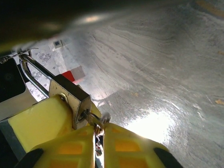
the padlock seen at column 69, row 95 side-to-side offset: left 1.7 cm
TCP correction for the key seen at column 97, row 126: left 0.1 cm / up 0.8 cm
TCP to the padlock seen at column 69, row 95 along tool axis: 0.6 cm
